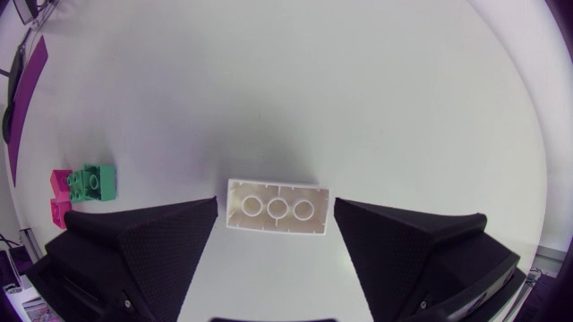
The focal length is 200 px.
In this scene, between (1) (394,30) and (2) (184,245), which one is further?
(1) (394,30)

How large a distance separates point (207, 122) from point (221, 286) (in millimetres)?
135

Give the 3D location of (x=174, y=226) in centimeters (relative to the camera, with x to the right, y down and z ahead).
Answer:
(-4.0, 2.9, 6.7)

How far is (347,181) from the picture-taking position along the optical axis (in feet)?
0.471

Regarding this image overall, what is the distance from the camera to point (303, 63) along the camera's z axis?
15.0 centimetres

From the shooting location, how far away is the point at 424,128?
0.146m

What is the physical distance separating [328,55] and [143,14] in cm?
21.1

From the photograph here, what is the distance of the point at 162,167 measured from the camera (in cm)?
14.4

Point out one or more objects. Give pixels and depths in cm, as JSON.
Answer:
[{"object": "white brick", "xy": [276, 207], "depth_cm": 11.4}]

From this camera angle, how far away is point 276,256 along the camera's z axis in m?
0.140

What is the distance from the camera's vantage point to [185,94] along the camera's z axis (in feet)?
0.487

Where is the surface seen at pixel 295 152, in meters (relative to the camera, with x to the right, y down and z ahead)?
(0.012, 0.001, 0.145)

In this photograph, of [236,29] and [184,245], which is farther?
[236,29]

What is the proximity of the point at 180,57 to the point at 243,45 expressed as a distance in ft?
0.190

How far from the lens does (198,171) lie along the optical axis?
0.473ft

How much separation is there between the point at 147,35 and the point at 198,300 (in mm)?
262

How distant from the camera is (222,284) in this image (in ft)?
0.452
